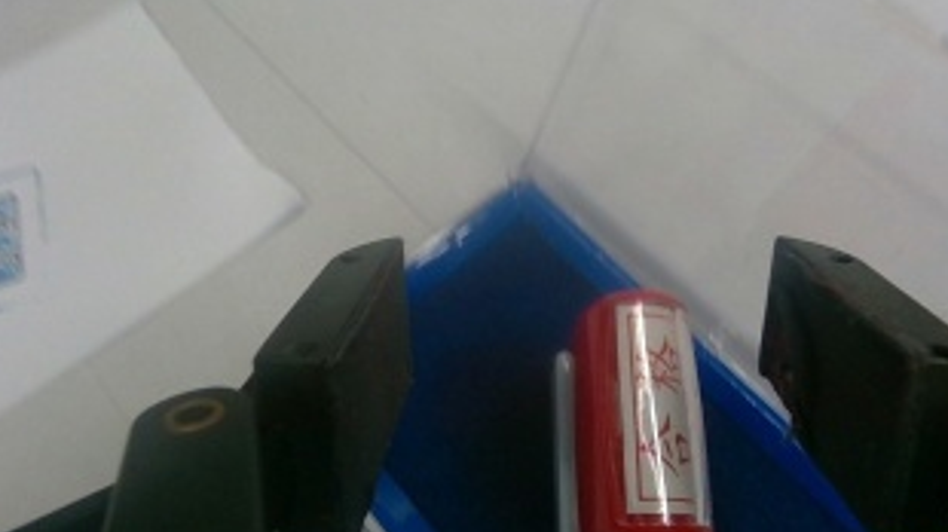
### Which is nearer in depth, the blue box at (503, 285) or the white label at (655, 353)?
the white label

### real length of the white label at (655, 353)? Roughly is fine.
about 4 centimeters

